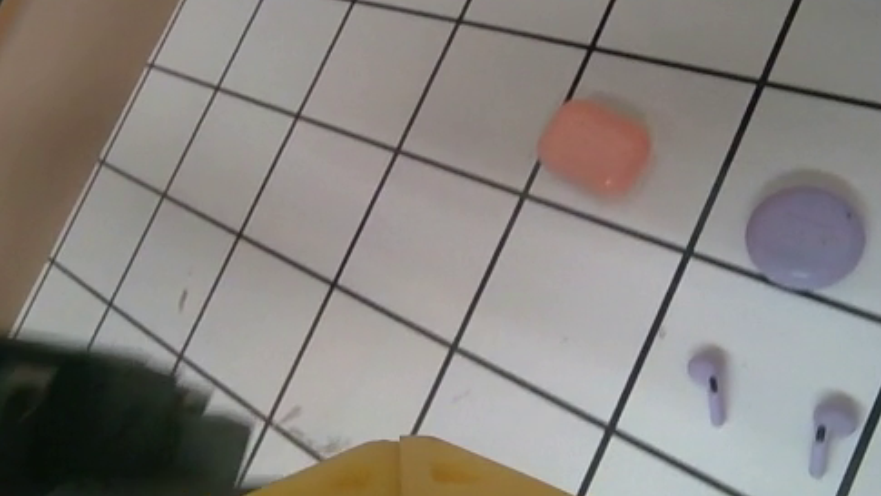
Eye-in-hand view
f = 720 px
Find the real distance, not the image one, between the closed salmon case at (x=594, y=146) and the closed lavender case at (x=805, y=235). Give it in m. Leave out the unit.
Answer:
0.114
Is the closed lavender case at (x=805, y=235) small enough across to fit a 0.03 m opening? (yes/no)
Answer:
No.
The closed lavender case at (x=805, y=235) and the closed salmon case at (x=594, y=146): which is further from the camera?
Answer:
closed salmon case
